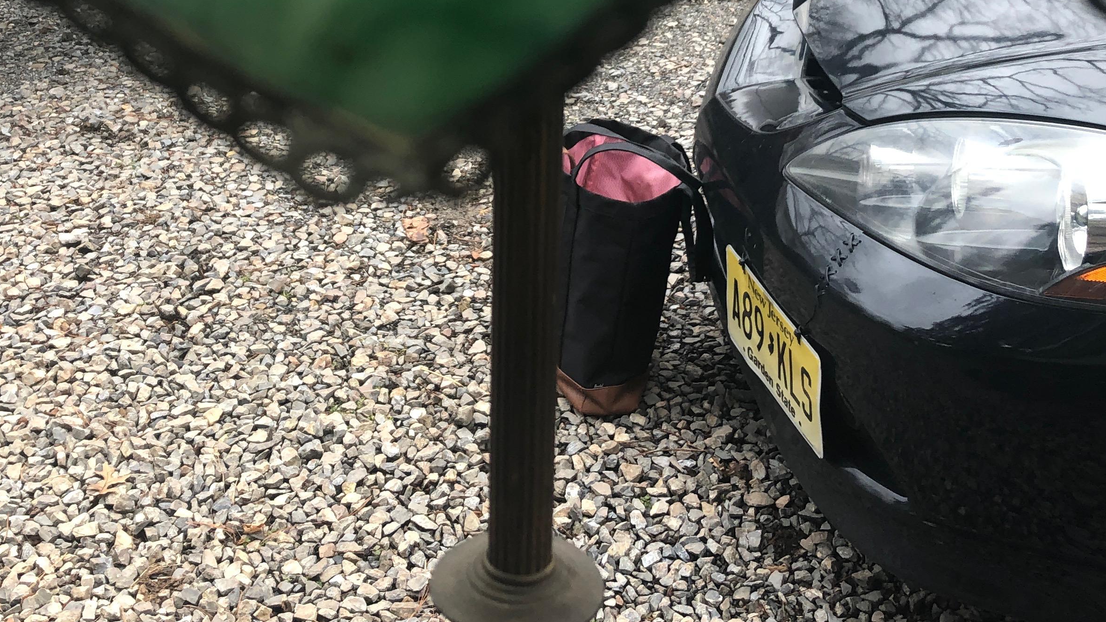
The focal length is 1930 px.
Query: Longest side of the pink and black bag — how long? Answer in centimeters. Round it. Leave out the unit.
Result: 39
Query: How wide is the pink and black bag, so I know how far to open the claw? Answer in centimeters. Round it. Leave out the unit.
Result: 19
Query: Please report the distance between the lens and the yellow license plate. Answer in centimeters. Round it. Leave out the unit.
Result: 221
Query: Identify whichever of the pink and black bag and the car headlight lies farther from the camera.
Result: pink and black bag
